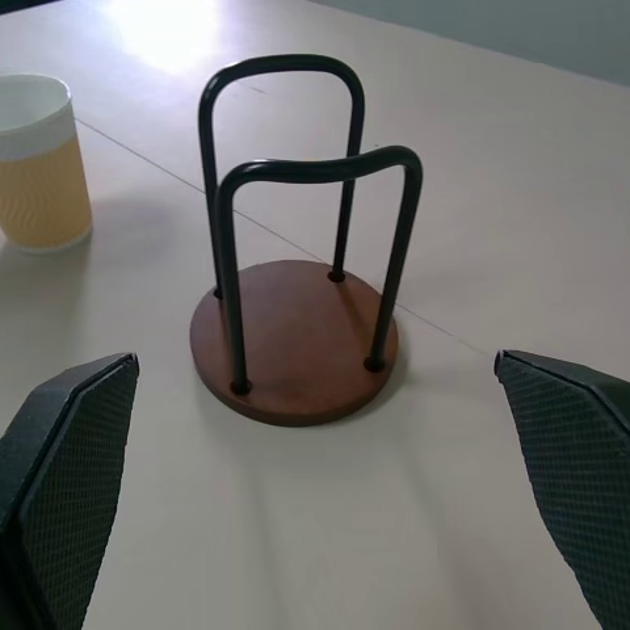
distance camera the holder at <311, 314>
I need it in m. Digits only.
0.275

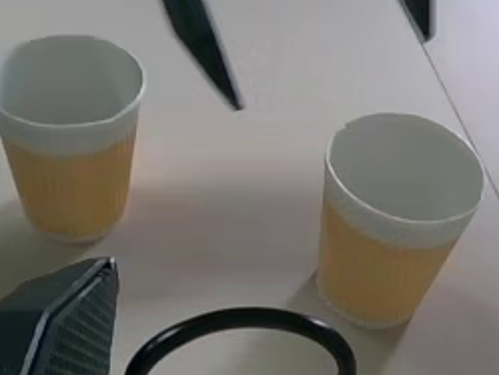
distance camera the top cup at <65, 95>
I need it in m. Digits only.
0.409

